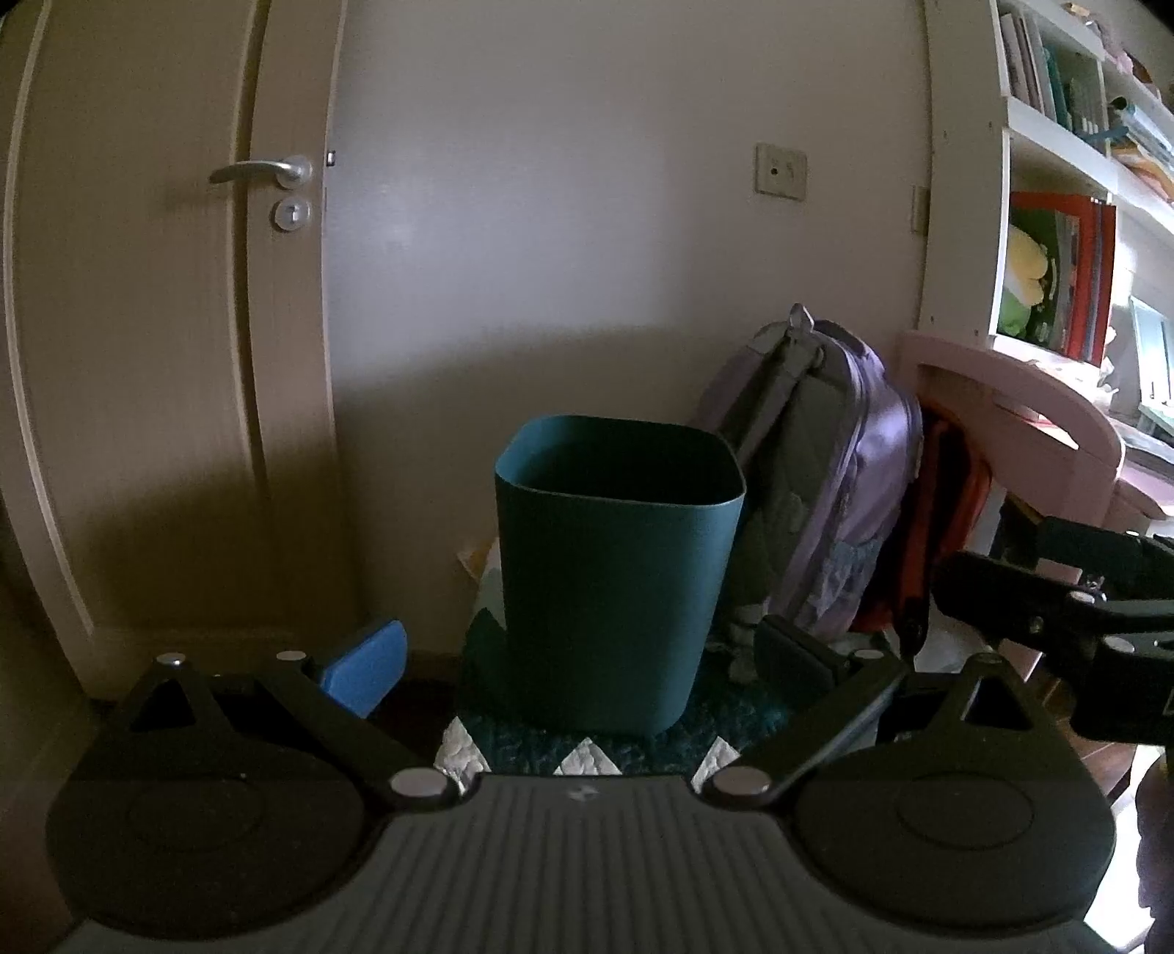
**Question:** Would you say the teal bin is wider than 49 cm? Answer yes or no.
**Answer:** No

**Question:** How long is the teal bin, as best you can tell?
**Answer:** It measures roughly 35.0 cm.

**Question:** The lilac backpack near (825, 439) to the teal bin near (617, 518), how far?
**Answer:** It's about 30.7 cm.

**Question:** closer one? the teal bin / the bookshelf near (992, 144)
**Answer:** The teal bin, I think.

